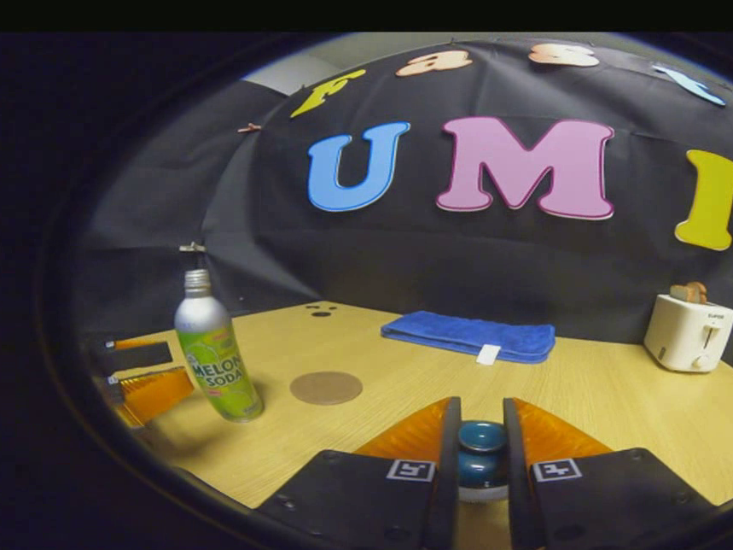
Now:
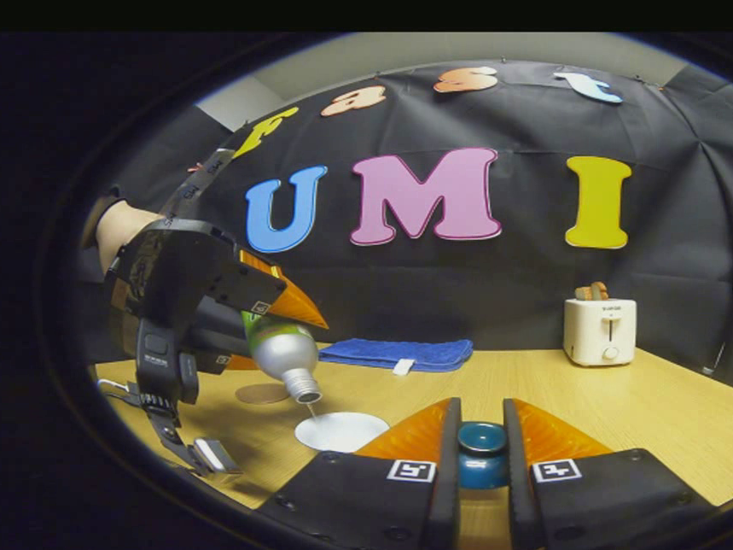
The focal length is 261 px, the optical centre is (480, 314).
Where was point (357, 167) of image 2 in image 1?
[448, 126]
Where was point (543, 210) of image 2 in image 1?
[656, 199]
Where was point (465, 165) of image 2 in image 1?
[578, 137]
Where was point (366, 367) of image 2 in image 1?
[444, 351]
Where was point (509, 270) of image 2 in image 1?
[611, 259]
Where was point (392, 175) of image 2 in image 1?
[492, 138]
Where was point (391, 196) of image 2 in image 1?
[490, 160]
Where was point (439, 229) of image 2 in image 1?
[544, 202]
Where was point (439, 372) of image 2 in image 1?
[527, 364]
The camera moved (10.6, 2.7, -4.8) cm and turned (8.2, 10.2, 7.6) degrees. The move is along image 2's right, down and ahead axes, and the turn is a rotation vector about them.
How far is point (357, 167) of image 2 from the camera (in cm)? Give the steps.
In image 1: (448, 126)
Lens distortion: too large to triangulate
Depth ≈ 49.5 cm
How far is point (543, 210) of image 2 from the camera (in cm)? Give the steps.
In image 1: (656, 199)
Lens distortion: too large to triangulate
Depth ≈ 54.2 cm
